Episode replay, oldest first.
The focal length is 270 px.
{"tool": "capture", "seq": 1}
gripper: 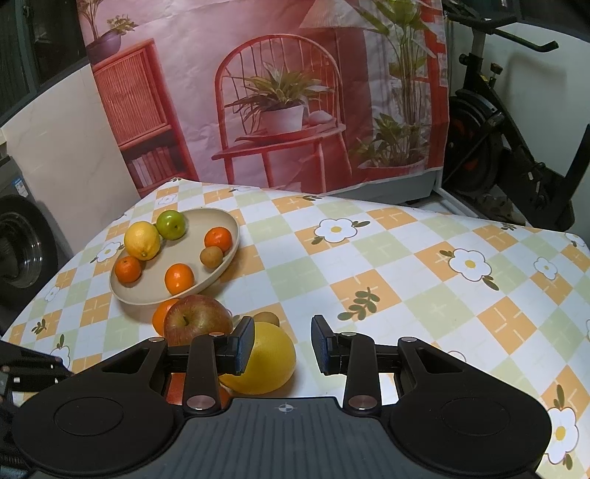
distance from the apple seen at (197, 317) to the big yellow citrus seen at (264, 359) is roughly 6.9 cm
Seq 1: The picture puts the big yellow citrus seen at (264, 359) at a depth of 18.4 cm.
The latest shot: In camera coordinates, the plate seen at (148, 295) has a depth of 32.4 cm.
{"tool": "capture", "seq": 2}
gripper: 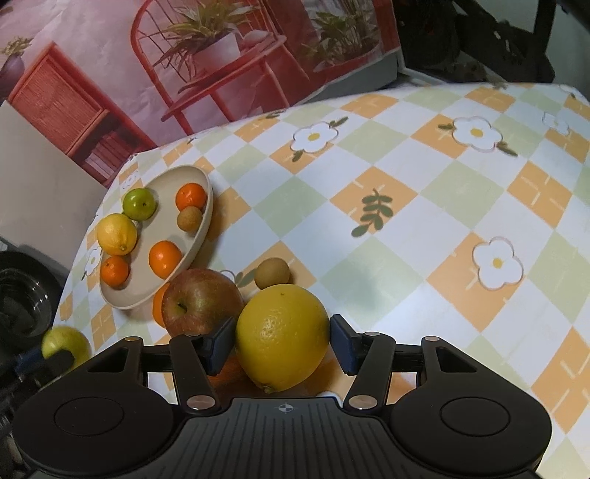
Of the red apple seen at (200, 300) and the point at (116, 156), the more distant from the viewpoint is the point at (116, 156).
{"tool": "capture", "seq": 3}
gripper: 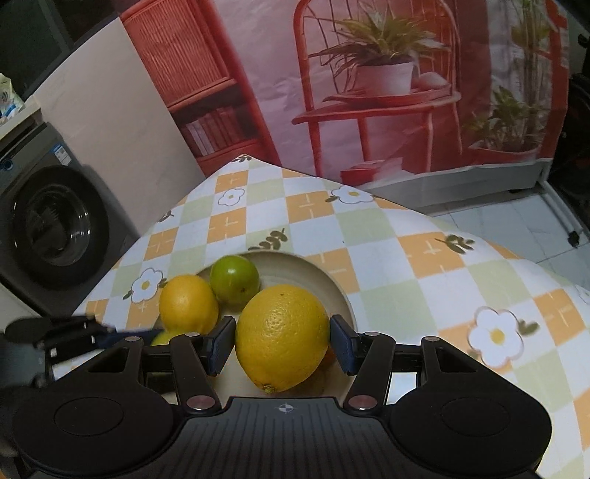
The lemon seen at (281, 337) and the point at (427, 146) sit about 75.4 cm from each other.
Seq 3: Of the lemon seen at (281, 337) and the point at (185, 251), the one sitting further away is the point at (185, 251).
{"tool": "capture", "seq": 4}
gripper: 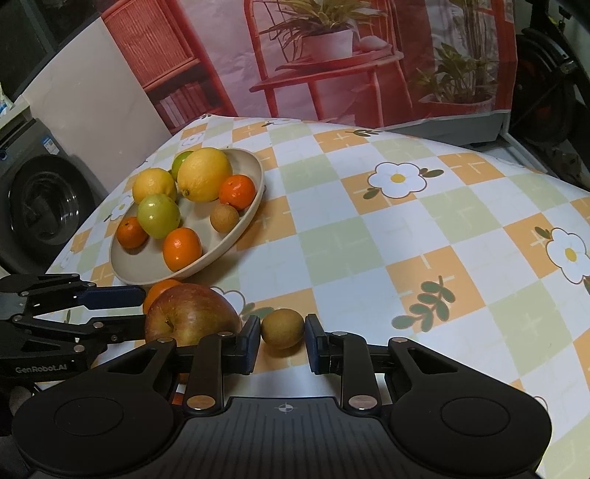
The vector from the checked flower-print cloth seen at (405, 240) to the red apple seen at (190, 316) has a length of 16.2 cm.
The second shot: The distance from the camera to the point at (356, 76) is 87.7 cm.
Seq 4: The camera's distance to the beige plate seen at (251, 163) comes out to 28.7 cm.
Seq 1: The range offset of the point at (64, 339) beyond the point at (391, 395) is 10.5 cm.
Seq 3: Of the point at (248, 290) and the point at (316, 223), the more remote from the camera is the point at (316, 223).
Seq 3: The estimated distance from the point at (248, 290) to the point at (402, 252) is 15.5 cm.
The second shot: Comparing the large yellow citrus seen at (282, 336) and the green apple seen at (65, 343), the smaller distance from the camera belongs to the large yellow citrus.
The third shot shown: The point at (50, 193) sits 77.9 cm from the camera.
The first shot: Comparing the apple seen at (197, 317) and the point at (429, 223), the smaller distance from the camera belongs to the apple seen at (197, 317).
